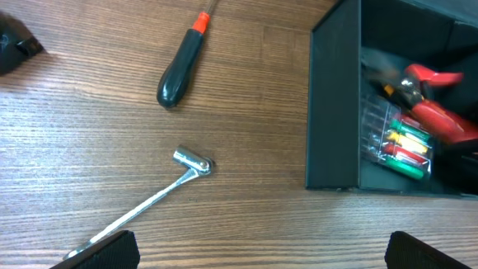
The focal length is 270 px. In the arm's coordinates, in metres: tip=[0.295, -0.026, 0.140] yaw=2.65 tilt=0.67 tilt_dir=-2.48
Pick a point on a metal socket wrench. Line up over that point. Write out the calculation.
Metal socket wrench: at (200, 164)
Going straight down, the gripper lands at: (210, 209)
Offset right in the picture ≈ -0.011 m
Offset up in the picture ≈ 0.040 m
Picture right, in the arm's axes = (cos(yaw), sin(yaw)) = (cos(2.65), sin(2.65)) = (-0.882, 0.472)
Picture up, in the arm's axes = (-sin(yaw), cos(yaw)) = (-0.472, -0.882)
Move = offset right · picture right + offset up · picture up = -0.011 · (-0.882, 0.472) + 0.040 · (-0.472, -0.882) = (-0.009, -0.040) m
Goal = tip + move = (0.295, -0.026) + (-0.009, -0.040) = (0.286, -0.066) m
Distance to move = √((-0.009)² + (-0.040)²) = 0.041 m
Lined up before the move (within 0.02 m)? 0.041 ≥ 0.02, so no
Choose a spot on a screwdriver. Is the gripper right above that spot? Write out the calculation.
Screwdriver: at (175, 82)
Going straight down, the gripper lands at: (210, 209)
Offset right in the picture ≈ -0.036 m
Offset up in the picture ≈ 0.108 m
Picture right, in the arm's axes = (cos(yaw), sin(yaw)) = (cos(2.65), sin(2.65)) = (-0.882, 0.472)
Picture up, in the arm's axes = (-sin(yaw), cos(yaw)) = (-0.472, -0.882)
Move = offset right · picture right + offset up · picture up = -0.036 · (-0.882, 0.472) + 0.108 · (-0.472, -0.882) = (-0.019, -0.112) m
Goal = tip + move = (0.295, -0.026) + (-0.019, -0.112) = (0.276, -0.138) m
Distance to move = √((-0.019)² + (-0.112)²) = 0.114 m
Lined up (within 0.02 m)? 0.114 ≥ 0.02, so no
